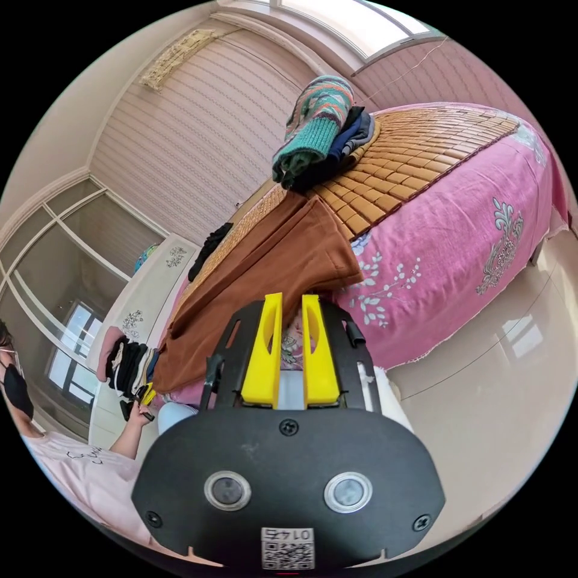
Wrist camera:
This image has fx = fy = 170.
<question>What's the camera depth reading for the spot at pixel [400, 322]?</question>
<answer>156 millimeters</answer>
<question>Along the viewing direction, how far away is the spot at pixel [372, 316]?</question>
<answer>160 millimeters</answer>
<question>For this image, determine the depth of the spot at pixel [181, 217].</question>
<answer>1851 millimeters</answer>
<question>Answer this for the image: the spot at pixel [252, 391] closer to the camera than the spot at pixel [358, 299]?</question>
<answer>yes</answer>
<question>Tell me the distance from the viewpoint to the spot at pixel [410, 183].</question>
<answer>160 millimeters</answer>
